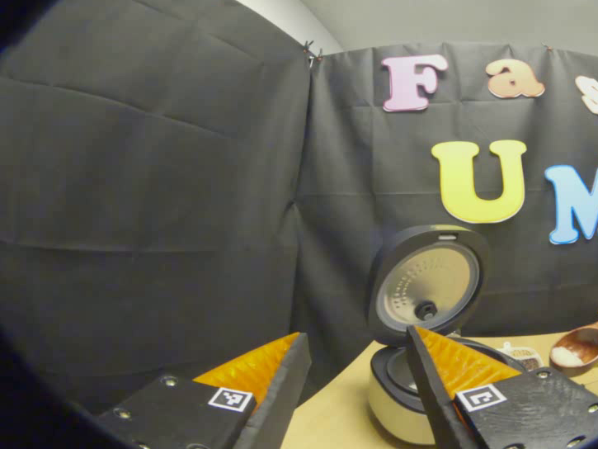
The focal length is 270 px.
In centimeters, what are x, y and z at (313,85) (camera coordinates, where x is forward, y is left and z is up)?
(114.6, -4.2, 78.1)

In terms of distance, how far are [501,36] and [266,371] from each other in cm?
349.5

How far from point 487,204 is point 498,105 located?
48.9cm

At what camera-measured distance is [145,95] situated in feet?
1.890

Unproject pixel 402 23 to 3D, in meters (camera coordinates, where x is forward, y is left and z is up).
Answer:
(2.004, -1.038, 2.627)

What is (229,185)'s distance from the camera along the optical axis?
842 millimetres

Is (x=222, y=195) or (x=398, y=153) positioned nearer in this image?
(x=222, y=195)

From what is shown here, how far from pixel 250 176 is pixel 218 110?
28.7cm

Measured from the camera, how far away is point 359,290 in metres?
0.932

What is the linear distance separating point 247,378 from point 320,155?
1.042 metres

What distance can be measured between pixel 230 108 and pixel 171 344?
88.0 centimetres

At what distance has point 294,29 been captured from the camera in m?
2.003

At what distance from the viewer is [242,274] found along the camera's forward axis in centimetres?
86.3

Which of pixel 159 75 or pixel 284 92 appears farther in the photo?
pixel 284 92

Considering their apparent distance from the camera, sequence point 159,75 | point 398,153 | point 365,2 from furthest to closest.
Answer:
point 365,2 → point 398,153 → point 159,75

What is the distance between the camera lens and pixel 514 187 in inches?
26.38

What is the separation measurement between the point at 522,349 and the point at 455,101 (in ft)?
3.467

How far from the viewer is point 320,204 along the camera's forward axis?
1037 mm

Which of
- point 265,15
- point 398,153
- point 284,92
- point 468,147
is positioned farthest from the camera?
point 265,15

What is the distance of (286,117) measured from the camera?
104.4 centimetres

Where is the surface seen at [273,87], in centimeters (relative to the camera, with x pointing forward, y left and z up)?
(98.7, 14.0, 65.5)

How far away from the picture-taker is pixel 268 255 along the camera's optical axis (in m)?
0.952

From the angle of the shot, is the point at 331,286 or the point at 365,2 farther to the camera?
the point at 365,2
